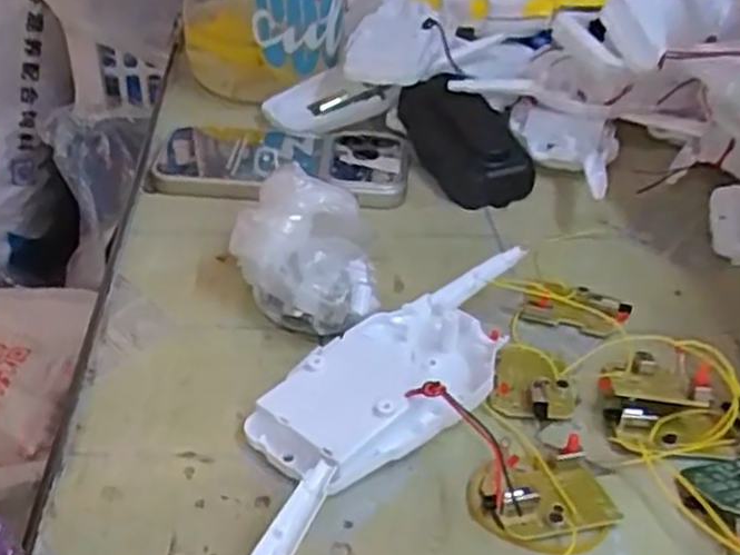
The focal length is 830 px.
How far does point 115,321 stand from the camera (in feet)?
1.224

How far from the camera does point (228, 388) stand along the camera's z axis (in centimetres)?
34.1

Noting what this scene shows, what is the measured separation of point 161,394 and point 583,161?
0.958 ft

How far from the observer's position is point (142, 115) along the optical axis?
3.702 ft

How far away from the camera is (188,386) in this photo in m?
0.340

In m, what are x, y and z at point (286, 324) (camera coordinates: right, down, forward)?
(-0.038, 0.021, 0.375)

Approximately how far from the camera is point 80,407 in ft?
1.063

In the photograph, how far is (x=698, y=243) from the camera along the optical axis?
46.1 cm

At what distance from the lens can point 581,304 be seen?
0.406m

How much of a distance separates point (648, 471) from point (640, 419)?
23 millimetres

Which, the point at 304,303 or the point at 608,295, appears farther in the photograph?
the point at 608,295

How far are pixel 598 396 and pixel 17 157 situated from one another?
124.7 cm

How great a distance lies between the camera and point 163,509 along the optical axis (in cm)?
28.4

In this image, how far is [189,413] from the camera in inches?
12.86

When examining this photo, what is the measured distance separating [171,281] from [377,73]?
211 millimetres

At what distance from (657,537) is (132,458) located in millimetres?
190

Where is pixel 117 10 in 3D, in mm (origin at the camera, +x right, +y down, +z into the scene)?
(-317, -333, 1034)

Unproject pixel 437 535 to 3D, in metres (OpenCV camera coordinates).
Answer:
(0.024, 0.091, 0.291)

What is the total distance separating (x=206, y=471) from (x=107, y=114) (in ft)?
3.133

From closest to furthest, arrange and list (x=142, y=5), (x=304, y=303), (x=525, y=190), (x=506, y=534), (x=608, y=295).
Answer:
(x=506, y=534) → (x=304, y=303) → (x=608, y=295) → (x=525, y=190) → (x=142, y=5)

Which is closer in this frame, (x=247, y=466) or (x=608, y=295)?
(x=247, y=466)

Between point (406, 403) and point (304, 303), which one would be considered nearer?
point (406, 403)

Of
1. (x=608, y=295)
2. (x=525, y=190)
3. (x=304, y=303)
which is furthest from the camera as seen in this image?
(x=525, y=190)
